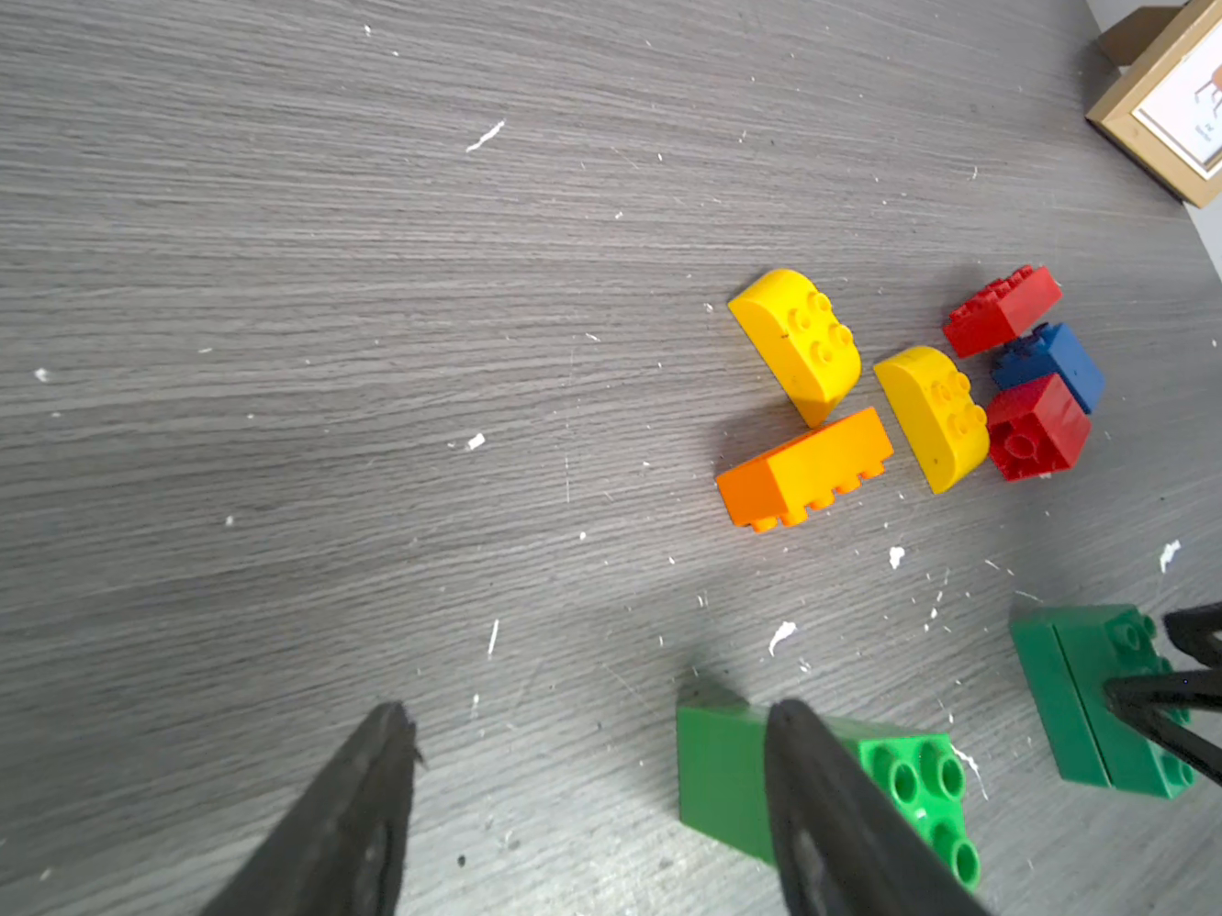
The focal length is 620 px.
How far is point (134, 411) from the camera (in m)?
0.165
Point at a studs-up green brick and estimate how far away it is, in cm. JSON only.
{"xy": [908, 763], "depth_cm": 14.2}
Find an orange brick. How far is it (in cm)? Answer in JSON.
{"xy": [786, 484], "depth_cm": 21.4}
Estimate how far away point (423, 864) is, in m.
0.162
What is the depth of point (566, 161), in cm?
25.7
